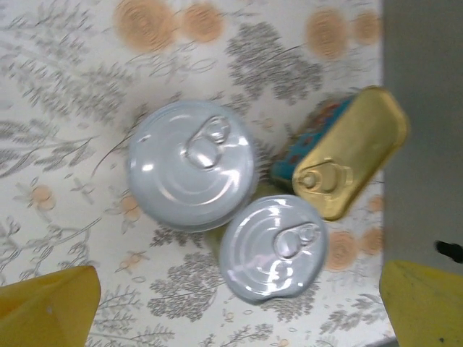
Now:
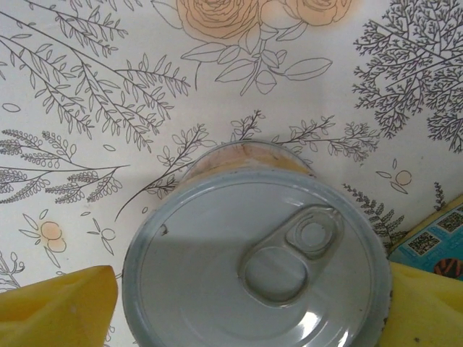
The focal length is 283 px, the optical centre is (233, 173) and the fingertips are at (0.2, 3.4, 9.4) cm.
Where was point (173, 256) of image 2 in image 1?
[151, 150]
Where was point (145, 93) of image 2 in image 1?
[105, 87]
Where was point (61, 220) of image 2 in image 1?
[49, 184]
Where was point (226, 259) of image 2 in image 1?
[178, 147]
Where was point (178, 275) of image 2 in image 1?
[155, 160]
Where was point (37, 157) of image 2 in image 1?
[27, 139]
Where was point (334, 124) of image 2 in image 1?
[224, 96]
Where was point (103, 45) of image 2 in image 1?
[73, 59]
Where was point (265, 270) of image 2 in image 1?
[198, 152]
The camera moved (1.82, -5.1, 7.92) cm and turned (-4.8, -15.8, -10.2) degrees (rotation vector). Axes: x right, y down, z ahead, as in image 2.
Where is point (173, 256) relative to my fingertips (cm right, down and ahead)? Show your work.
In image 1: (151, 150)
Lens distortion: small
Corrected for the turn = (151, 150) rotated by (4.8, 15.8, 10.2) degrees = (238, 120)
Parallax in y = 120 - 256 = -136 px
Pixels from centre = 120 - 173 = -53 px
Depth = (focal length · move down - pixels from centre · move ahead) / parallax = (283 · (-5.1) - (-53) · 7.92) / (-136) = (-1443.3 - (-419.76)) / (-136) = -1023.54 / (-136) = 7.5 cm
Right of the camera = (x - centre x) · depth / focal length = (173 - 233) · 7.5 / 283 = -1.6 cm
Down from the camera = (y - centre y) · depth / focal length = (256 - 173) · 7.5 / 283 = 2.2 cm
From the fingertips = (right, down, depth) - fingertips = (-1.6, 2.2, 7.5) - (0.2, 3.4, 9.4) = (-1.8, -1.2, -1.9) cm
Is that point where the fingertips would close? no
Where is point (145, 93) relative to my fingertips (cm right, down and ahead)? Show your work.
In image 1: (105, 87)
Lens distortion: small
Corrected for the turn = (105, 87) rotated by (4.8, 15.8, 10.2) degrees = (206, 54)
Parallax in x = 206 - 145 = 61 px
Pixels from centre = 206 - 233 = -27 px
Depth = (focal length · move right - pixels from centre · move ahead) / parallax = (283 · 1.82 - (-27) · 7.92) / 61 = (515.06 - (-213.84)) / 61 = 728.9 / 61 = 11.9 cm
Right of the camera = (x - centre x) · depth / focal length = (145 - 233) · 11.9 / 283 = -3.7 cm
Down from the camera = (y - centre y) · depth / focal length = (93 - 173) · 11.9 / 283 = -3.4 cm
From the fingertips = (right, down, depth) - fingertips = (-3.7, -3.4, 11.9) - (0.2, 3.4, 9.4) = (-3.9, -6.8, 2.5) cm
Is that point where the fingertips would close? no
